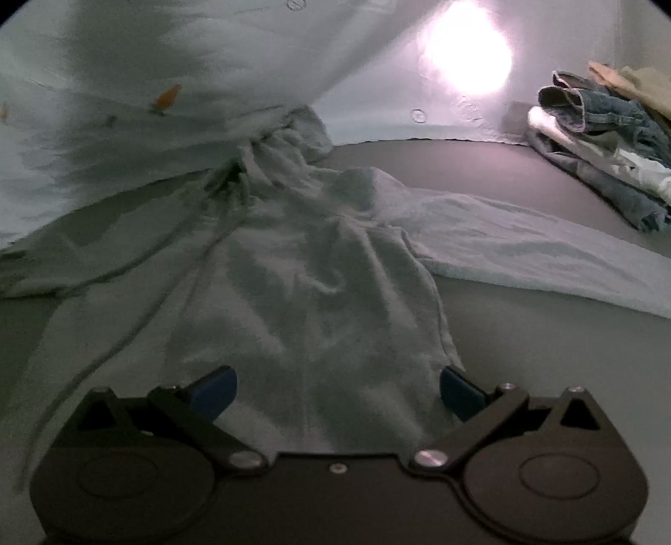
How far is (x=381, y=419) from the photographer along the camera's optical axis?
0.152 meters

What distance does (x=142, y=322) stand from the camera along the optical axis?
22.6cm

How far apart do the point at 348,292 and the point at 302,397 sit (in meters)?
0.085

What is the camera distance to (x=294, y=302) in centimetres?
22.6

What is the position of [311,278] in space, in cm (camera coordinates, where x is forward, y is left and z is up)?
(24.3, 1.8, -0.4)

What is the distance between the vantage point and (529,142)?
468mm

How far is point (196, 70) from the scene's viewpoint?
0.407 m

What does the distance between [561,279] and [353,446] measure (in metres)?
0.202

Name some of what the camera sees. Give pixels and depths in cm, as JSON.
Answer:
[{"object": "pale printed cloth backdrop", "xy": [122, 81], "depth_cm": 39.1}, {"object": "pale grey-green garment", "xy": [317, 268], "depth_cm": 24.9}]

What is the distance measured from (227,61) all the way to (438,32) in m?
0.340

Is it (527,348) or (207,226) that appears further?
(207,226)

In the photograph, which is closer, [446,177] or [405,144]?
[446,177]

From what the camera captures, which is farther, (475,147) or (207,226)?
(475,147)

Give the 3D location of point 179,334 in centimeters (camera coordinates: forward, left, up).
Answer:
(21.1, 11.6, -4.4)

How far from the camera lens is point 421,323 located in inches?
7.87

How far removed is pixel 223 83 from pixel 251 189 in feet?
0.834

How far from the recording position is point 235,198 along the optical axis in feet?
1.117

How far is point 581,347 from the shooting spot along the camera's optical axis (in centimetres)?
16.4
